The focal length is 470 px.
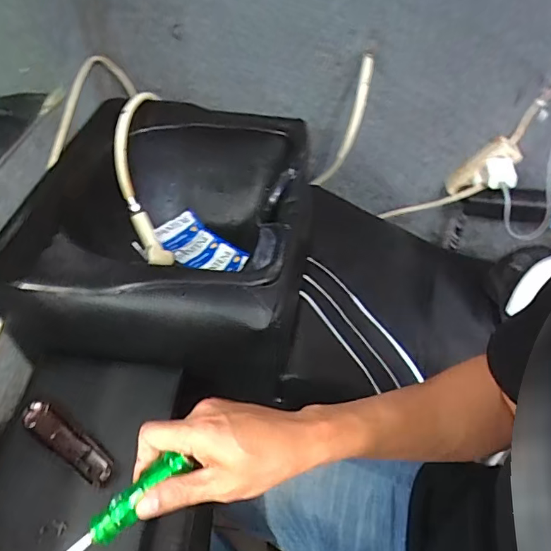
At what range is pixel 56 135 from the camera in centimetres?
77.5

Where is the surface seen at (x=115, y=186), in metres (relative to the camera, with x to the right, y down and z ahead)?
(-0.283, -0.158, 0.839)

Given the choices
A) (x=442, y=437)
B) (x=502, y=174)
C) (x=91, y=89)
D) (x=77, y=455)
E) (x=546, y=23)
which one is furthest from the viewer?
(x=502, y=174)

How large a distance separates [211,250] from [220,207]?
3.61 inches

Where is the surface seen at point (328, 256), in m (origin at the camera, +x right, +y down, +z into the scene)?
(0.098, -0.036, 0.874)

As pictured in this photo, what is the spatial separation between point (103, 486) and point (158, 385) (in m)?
0.130

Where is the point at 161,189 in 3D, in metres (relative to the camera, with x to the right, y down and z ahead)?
(-0.219, -0.165, 0.911)

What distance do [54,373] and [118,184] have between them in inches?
14.30

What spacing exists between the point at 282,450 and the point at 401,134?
841 mm

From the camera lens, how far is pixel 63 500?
0.554 meters

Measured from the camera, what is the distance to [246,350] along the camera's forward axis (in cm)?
68.0

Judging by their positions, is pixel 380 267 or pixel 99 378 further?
pixel 380 267

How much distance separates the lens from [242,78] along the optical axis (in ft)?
3.133

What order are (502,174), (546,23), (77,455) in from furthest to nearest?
(502,174) → (546,23) → (77,455)

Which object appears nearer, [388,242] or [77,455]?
[77,455]

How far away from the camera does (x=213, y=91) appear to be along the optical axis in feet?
3.275

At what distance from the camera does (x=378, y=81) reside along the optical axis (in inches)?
36.88

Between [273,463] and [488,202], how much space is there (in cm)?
82.3

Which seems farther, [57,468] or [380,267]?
[380,267]

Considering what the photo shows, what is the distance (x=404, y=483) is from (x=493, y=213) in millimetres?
650

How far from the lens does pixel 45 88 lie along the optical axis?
0.986 metres

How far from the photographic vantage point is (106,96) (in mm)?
933

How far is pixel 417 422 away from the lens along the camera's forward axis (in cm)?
42.8
